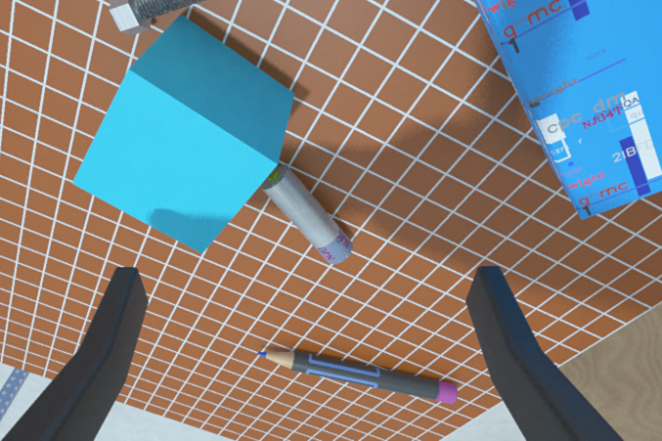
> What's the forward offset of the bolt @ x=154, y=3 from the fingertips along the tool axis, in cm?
6.9cm.
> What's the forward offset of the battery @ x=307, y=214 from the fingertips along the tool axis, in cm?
5.6cm.
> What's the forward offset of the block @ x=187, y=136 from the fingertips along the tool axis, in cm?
2.7cm.
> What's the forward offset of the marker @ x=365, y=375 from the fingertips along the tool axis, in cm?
5.0cm.
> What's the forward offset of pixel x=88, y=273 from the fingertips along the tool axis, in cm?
7.8cm.
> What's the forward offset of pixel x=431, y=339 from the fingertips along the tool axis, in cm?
5.7cm.
